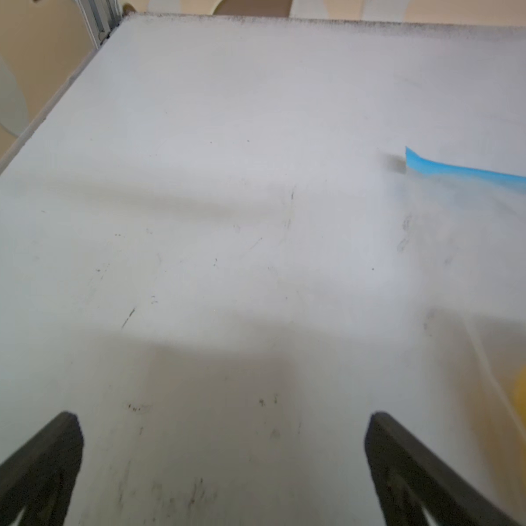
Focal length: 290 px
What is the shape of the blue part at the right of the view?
A long, narrow strip
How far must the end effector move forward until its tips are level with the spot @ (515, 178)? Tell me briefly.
About 13.3 centimeters along the axis.
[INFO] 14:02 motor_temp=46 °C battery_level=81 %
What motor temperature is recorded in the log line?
The recorded motor temperature is 46 °C.
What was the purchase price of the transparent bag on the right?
The photo cannot show that.
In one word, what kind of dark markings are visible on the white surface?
Scuffs
